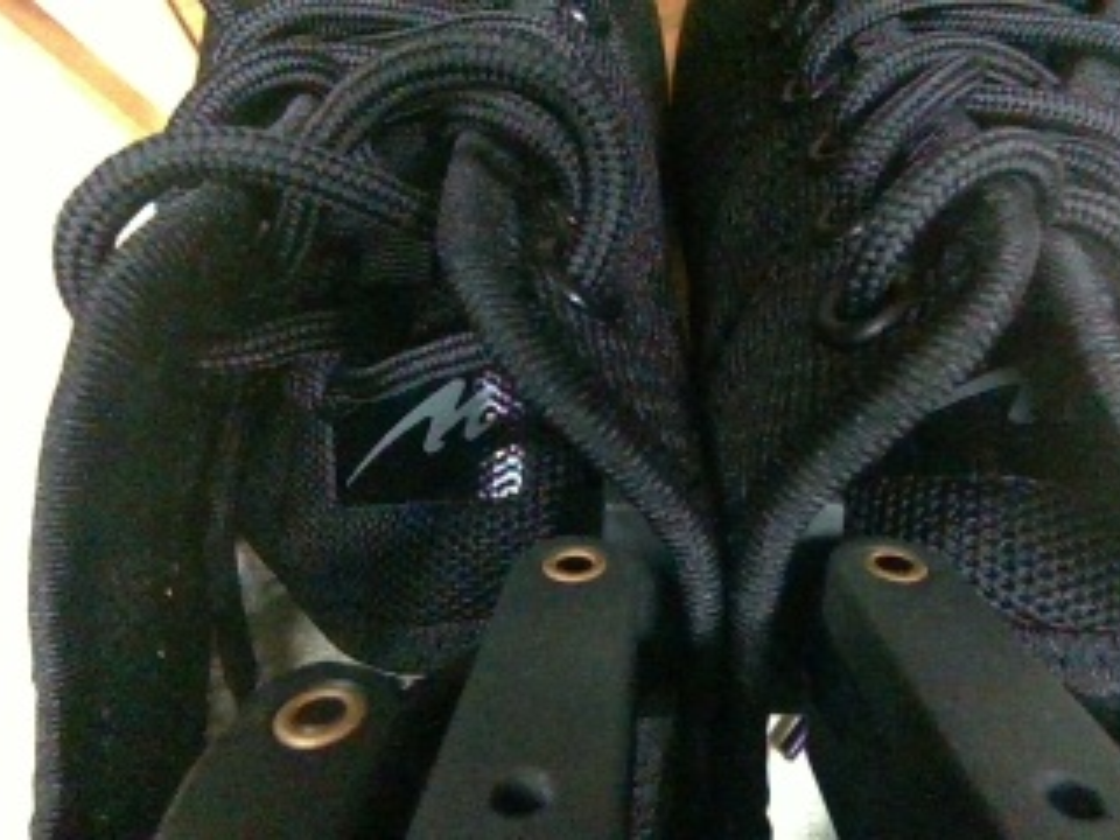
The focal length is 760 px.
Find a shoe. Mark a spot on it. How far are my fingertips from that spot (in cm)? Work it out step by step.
Where the fingertips would meet: pixel (684, 471), depth ≈ 11.4 cm
Shoe: pixel (376, 390), depth ≈ 9.0 cm
Ahead = object depth − fingertip depth = 9.0 − 11.4 = -2.4 cm
Right of the fingertips ≈ -3.9 cm
Down from the fingertips ≈ -1.1 cm
Straight-line distance = √(ahead² + right² + down²) = √((-2.4)² + (-3.9)² + (-1.1)²) = 4.7 cm
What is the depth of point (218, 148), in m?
0.082
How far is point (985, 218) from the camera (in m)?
0.080
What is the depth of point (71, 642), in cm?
8.1
